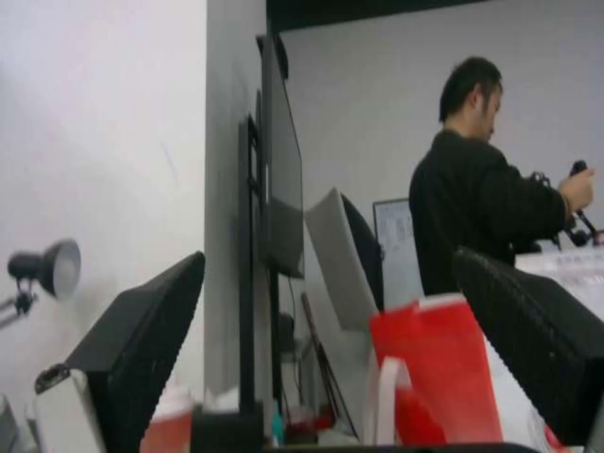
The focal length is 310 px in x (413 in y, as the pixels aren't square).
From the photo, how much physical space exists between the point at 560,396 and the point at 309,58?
3.766 metres

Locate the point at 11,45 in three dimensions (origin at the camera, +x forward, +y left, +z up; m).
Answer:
(1.065, 1.030, 0.487)

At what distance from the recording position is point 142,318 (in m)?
0.085

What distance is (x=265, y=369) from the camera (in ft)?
4.650

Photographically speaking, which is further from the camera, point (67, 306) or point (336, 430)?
point (336, 430)

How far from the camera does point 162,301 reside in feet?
0.304

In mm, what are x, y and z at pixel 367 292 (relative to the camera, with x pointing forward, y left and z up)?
(1772, -371, -275)

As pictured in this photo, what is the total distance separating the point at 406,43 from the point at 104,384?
12.704ft

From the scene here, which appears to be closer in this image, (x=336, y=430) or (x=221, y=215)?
(x=221, y=215)

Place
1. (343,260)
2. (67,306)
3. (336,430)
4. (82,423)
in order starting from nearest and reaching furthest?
(82,423) → (67,306) → (343,260) → (336,430)

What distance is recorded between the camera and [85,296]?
3.089 ft

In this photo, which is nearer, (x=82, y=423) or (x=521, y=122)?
(x=82, y=423)

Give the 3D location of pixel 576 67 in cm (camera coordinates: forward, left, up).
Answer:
(307.6, -277.8, 124.2)

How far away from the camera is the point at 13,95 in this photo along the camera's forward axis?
103.9 cm

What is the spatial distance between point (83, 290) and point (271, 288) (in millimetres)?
805

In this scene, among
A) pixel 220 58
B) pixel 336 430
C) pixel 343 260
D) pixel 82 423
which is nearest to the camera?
pixel 82 423

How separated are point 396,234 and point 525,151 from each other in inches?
59.75

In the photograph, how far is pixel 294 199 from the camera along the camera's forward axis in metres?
1.442

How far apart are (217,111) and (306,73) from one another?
8.743 ft

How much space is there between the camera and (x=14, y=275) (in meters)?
0.744

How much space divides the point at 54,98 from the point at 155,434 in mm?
1020

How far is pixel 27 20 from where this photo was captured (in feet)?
3.516

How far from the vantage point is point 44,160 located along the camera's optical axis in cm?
100.1
